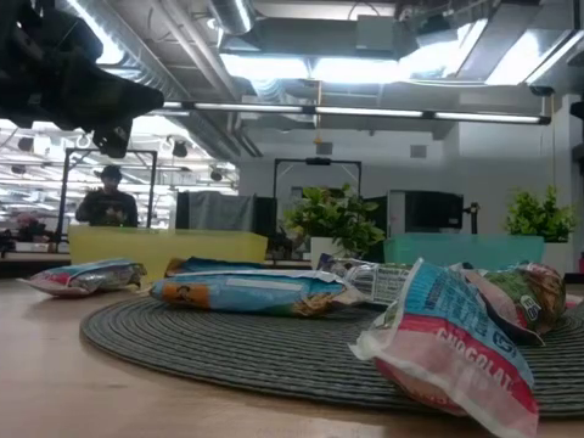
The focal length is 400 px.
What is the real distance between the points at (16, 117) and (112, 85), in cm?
9.9
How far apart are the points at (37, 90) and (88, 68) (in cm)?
4.7
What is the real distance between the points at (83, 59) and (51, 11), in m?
0.071
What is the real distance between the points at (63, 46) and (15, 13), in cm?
9.2
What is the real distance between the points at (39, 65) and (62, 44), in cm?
5.9
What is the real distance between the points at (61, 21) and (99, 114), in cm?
9.4
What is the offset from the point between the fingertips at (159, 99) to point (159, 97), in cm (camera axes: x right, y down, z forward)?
0.2, 0.0, -0.4
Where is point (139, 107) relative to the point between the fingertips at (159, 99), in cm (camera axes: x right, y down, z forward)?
-1.9, 0.9, -0.2
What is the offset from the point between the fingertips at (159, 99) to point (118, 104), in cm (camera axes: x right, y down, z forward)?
-3.0, 1.0, -1.8
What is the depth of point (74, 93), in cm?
35.8
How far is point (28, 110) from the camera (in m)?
0.369
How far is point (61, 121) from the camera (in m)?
0.387
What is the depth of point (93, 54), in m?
0.423
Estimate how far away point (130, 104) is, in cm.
37.7
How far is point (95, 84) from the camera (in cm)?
37.4
